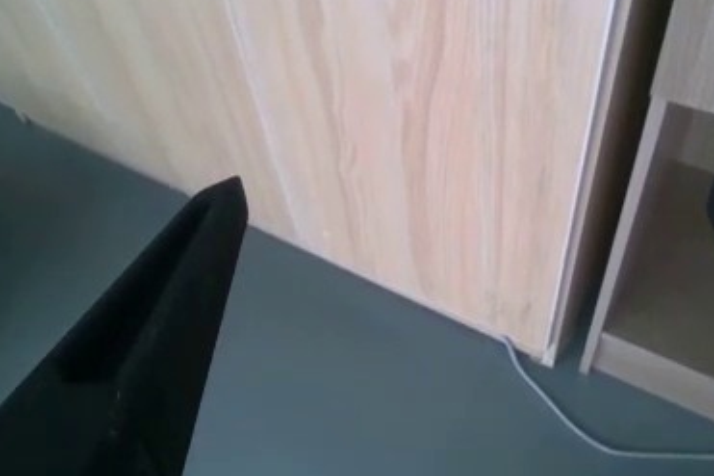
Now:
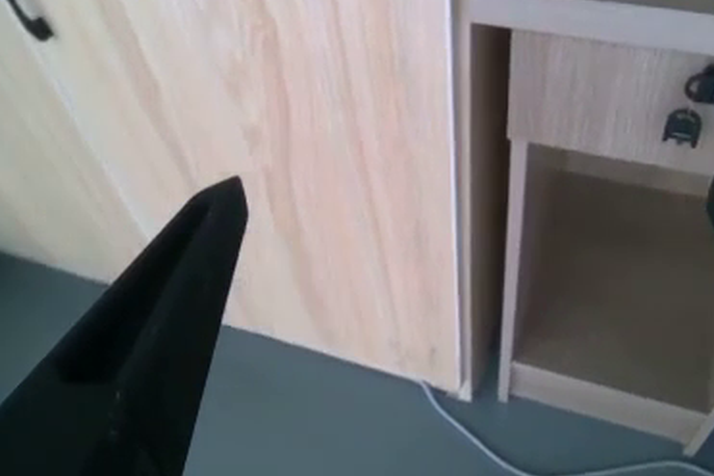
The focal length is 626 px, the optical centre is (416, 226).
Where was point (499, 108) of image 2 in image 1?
[641, 69]
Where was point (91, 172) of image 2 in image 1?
[238, 95]
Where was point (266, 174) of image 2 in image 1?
[405, 110]
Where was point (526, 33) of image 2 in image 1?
out of view
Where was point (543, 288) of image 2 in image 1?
[641, 267]
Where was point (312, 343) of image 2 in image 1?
[410, 287]
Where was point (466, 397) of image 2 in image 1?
[548, 363]
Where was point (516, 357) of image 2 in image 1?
[607, 328]
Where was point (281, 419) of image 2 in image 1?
[369, 355]
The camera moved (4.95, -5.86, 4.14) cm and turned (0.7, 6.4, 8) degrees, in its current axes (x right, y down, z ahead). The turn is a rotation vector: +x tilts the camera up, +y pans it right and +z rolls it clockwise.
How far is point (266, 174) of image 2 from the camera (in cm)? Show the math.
Same point in image 1: (405, 110)
Lens distortion: small
With the camera's turn undone = (405, 110) rotated by (-0.7, -6.4, -8) degrees = (319, 124)
Shift in x = 319 - 266 = 53 px
Pixels from centre = 319 - 416 = -97 px
Depth = (focal length · move right - pixels from centre · move ahead) / shift = (626 · 4.95 - (-97) · 4.14) / 53 = (3098.7 - (-401.58)) / 53 = 3500.28 / 53 = 66.0 cm
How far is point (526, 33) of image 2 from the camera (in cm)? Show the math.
Same point in image 1: out of view, so can't triangulate
Depth ≈ 44.5 cm
